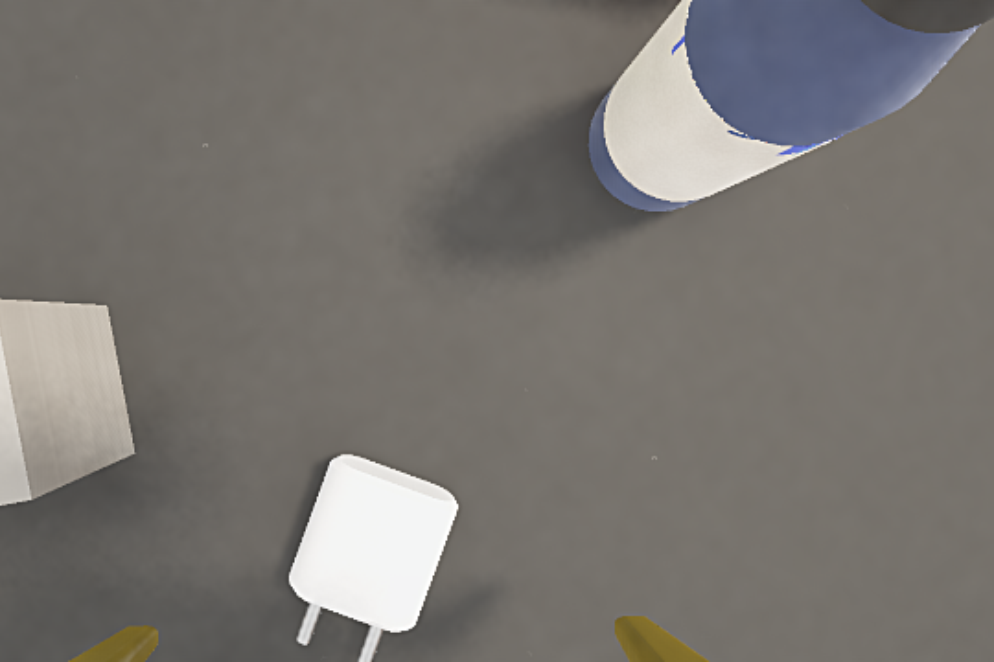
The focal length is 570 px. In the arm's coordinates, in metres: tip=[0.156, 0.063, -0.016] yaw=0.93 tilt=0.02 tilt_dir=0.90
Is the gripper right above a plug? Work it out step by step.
Plug: pixel (370, 548)
Spot straight below the gripper: (391, 576)
Gap right in the picture ≈ -0.005 m
Gap up in the picture ≈ 0.009 m
Picture right, in the arm's axes = (cos(yaw), sin(yaw)) = (cos(0.93), sin(0.93)) = (0.598, 0.802)
Picture up, in the arm's axes = (-sin(yaw), cos(yaw)) = (-0.802, 0.598)
Move = gap right × picture right + gap up × picture up = -0.005 × (0.598, 0.802) + 0.009 × (-0.802, 0.598) = (-0.010, 0.001) m
Target = tip + move = (0.156, 0.063) + (-0.010, 0.001) = (0.146, 0.064) m
Length of the move = √((-0.010)² + 0.001²) = 0.010 m
Lined up (within 0.02 m)? 0.010 < 0.02, so yes
